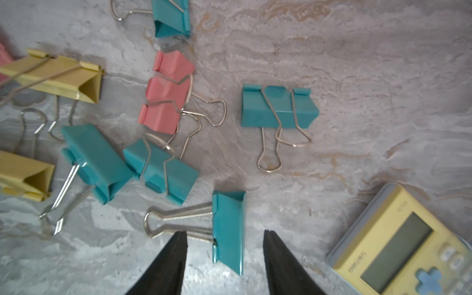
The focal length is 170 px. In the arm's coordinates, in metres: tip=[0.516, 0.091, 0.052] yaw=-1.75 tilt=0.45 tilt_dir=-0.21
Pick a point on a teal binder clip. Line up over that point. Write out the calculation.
Teal binder clip: pixel (227, 208)
Where the gripper would land: (227, 220)
Gap right in the image ≈ 0.000 m
Gap up in the image ≈ 0.008 m
Image right, in the arm's axes = (cos(yaw), sin(yaw)) = (cos(-1.75), sin(-1.75)) = (-0.178, -0.984)
Image up, in the arm's axes = (-sin(yaw), cos(yaw)) = (0.984, -0.178)
Move = gap right × image right + gap up × image up = 0.000 × (-0.178, -0.984) + 0.008 × (0.984, -0.178) = (0.008, -0.001) m
Goal = tip + move = (0.516, 0.091) + (0.008, -0.001) = (0.524, 0.090) m
Length of the move = √(0.008² + (-0.001)²) = 0.008 m
Lined up to begin with (within 0.02 m)? 0.008 < 0.02, so yes
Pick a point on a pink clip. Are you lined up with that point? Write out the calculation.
Pink clip: pixel (159, 117)
Where the gripper would land: (227, 220)
Gap right in the image ≈ -0.046 m
Gap up in the image ≈ 0.068 m
Image right, in the arm's axes = (cos(yaw), sin(yaw)) = (cos(-1.75), sin(-1.75)) = (-0.178, -0.984)
Image up, in the arm's axes = (-sin(yaw), cos(yaw)) = (0.984, -0.178)
Move = gap right × image right + gap up × image up = -0.046 × (-0.178, -0.984) + 0.068 × (0.984, -0.178) = (0.075, 0.033) m
Goal = tip + move = (0.516, 0.091) + (0.075, 0.033) = (0.591, 0.124) m
Length of the move = √(0.075² + 0.033²) = 0.082 m
Lined up (within 0.02 m)? 0.082 ≥ 0.02, so no
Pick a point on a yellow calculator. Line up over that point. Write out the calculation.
Yellow calculator: pixel (397, 254)
Where the gripper would land: (227, 220)
Gap right in the image ≈ 0.130 m
Gap up in the image ≈ -0.027 m
Image right, in the arm's axes = (cos(yaw), sin(yaw)) = (cos(-1.75), sin(-1.75)) = (-0.178, -0.984)
Image up, in the arm's axes = (-sin(yaw), cos(yaw)) = (0.984, -0.178)
Move = gap right × image right + gap up × image up = 0.130 × (-0.178, -0.984) + (-0.027) × (0.984, -0.178) = (-0.050, -0.123) m
Goal = tip + move = (0.516, 0.091) + (-0.050, -0.123) = (0.466, -0.032) m
Length of the move = √((-0.050)² + (-0.123)²) = 0.133 m
Lined up to begin with (within 0.02 m)? 0.133 ≥ 0.02, so no
